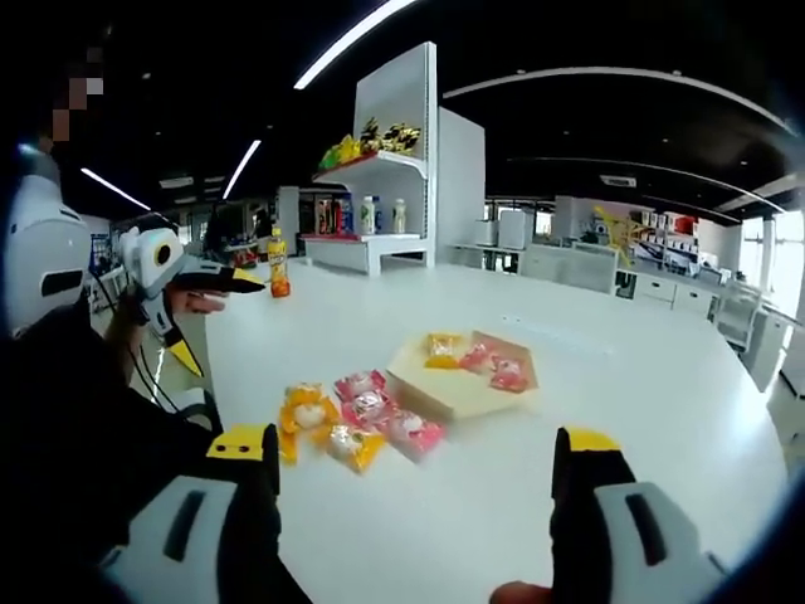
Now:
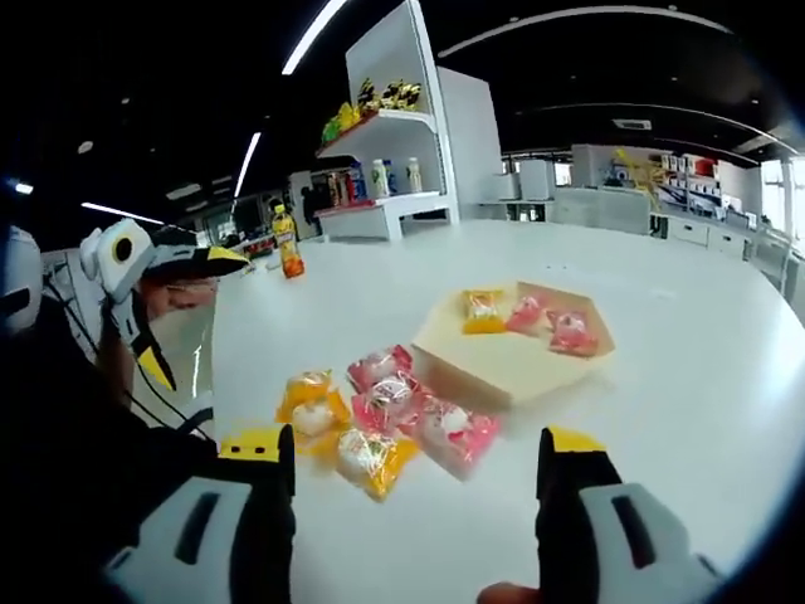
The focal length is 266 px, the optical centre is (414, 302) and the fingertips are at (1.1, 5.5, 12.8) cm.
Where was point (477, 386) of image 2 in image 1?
[431, 404]
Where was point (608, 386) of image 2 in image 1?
[531, 414]
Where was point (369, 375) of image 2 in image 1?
[352, 390]
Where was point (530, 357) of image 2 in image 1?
[473, 389]
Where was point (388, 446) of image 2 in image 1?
[367, 436]
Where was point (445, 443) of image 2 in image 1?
[406, 438]
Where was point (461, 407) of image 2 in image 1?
[418, 416]
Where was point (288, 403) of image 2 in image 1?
[290, 403]
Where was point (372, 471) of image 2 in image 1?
[357, 452]
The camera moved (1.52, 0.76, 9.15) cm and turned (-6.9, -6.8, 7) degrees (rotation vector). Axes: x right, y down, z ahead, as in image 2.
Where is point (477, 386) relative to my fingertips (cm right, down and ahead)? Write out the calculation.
Match in image 1: (431, 404)
Lens distortion: small
With the camera's turn undone = (431, 404) rotated by (6.9, 6.8, -7) degrees = (472, 366)
Shift in y = 366 - 386 = -20 px
Pixels from centre = 366 - 302 = 64 px
Depth = (focal length * move down - pixels from centre * move ahead) / shift = (266 * 0.76 - 64 * 9.15) / (-20) = (202.16 - 585.6) / (-20) = -383.44 / (-20) = 19.2 cm
Right of the camera ≈ 4.8 cm
Down from the camera ≈ 6.4 cm
From the fingertips = (right, down, depth) - fingertips = (4.8, 6.4, 19.2) - (1.1, 5.5, 12.8) = (3.7, 0.9, 6.4) cm
Would closing now pinch that exact spot? no
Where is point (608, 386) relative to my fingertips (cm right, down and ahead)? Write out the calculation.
Match in image 1: (531, 414)
Lens distortion: too large to triangulate
Depth ≈ 18.5 cm
Right of the camera ≈ 17.6 cm
Down from the camera ≈ 7.6 cm
From the fingertips = (right, down, depth) - fingertips = (17.6, 7.6, 18.5) - (1.1, 5.5, 12.8) = (16.5, 2.1, 5.7) cm
Would closing now pinch that exact spot? no
